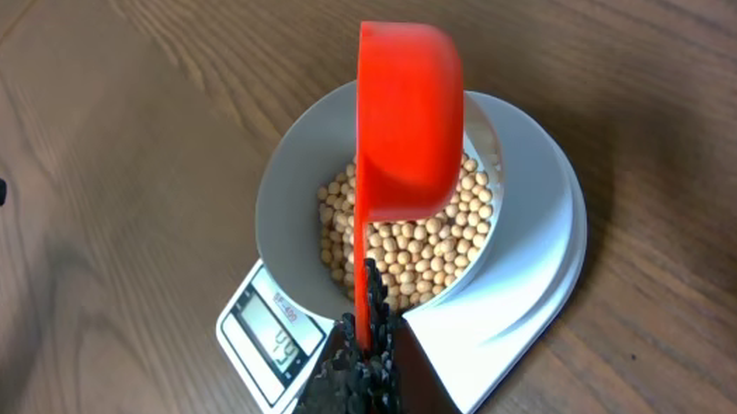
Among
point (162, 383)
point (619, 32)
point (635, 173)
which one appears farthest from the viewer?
point (162, 383)

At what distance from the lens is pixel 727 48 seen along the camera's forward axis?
23.5cm

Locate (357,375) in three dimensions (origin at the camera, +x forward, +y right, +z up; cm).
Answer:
(7.8, -0.2, -2.8)

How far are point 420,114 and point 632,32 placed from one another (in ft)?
0.74

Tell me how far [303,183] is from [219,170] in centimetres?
15.4

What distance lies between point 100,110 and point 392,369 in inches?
20.89

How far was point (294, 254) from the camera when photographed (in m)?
0.23

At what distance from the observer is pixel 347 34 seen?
0.36 meters

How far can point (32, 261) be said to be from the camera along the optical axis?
448mm

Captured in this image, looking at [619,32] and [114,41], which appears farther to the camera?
[114,41]

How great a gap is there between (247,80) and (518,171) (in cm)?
26.8

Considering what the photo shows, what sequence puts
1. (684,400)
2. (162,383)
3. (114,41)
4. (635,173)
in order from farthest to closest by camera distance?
(114,41), (162,383), (635,173), (684,400)

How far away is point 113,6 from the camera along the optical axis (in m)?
0.57

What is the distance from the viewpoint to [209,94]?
0.41 m

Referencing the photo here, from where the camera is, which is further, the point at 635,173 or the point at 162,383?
the point at 162,383

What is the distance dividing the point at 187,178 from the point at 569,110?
0.30 meters

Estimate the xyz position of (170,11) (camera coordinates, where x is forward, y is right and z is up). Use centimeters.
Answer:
(49.8, -22.2, 21.9)

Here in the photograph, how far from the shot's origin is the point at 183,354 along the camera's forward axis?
322 millimetres

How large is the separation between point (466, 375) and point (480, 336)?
0.02 meters

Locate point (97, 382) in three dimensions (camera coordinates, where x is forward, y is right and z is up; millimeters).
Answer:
(351, -212, -137)

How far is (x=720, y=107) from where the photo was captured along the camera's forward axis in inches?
8.96

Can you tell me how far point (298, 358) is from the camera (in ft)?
0.85
